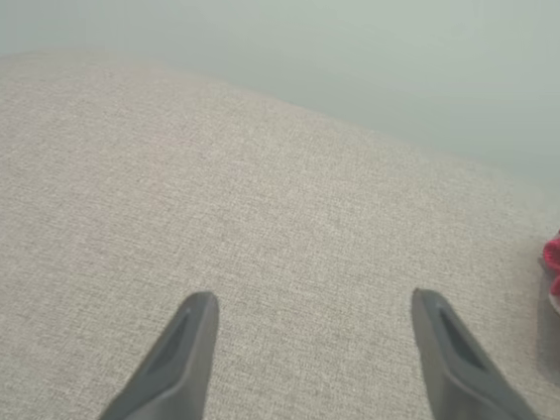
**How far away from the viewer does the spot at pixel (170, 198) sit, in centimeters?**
~28 centimeters

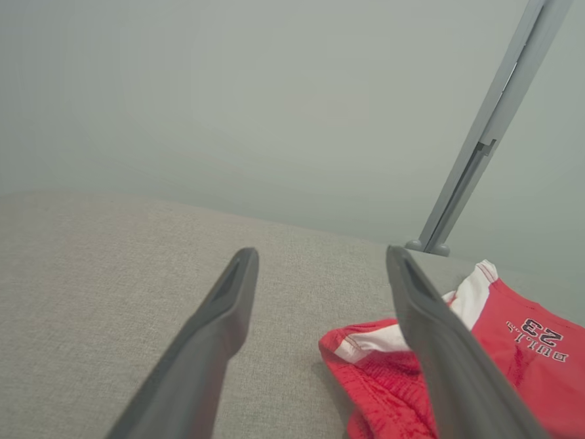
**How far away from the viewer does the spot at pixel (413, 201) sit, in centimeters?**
~69 centimeters

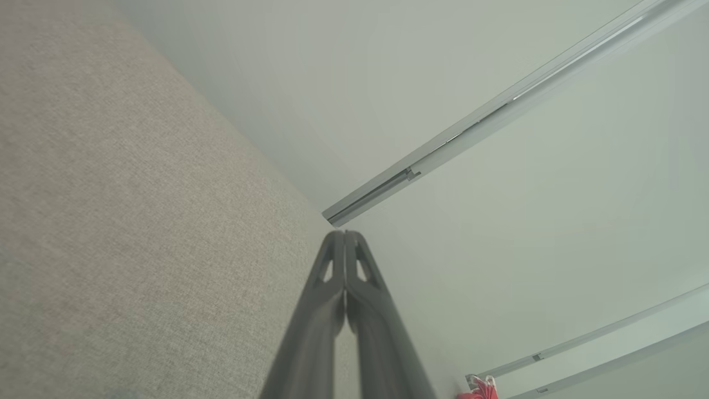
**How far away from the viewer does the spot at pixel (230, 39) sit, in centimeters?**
~59 centimeters

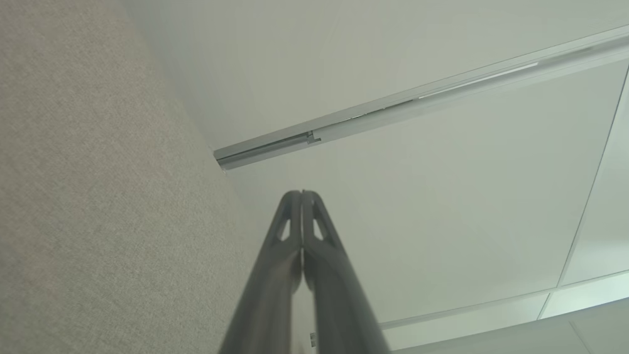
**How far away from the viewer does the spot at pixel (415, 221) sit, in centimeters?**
~101 centimeters

